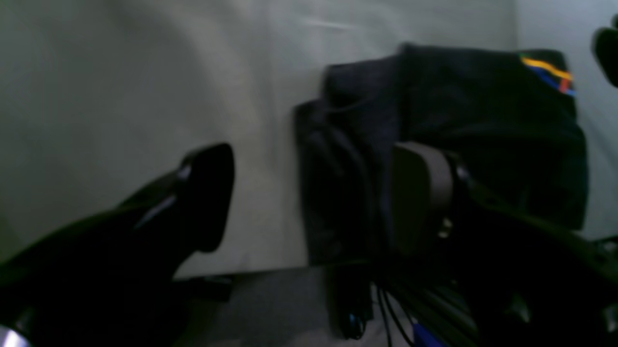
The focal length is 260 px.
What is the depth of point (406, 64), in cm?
21.8
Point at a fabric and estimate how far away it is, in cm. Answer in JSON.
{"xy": [460, 100], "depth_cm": 22.1}
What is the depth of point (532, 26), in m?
0.269
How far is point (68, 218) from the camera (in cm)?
19.8
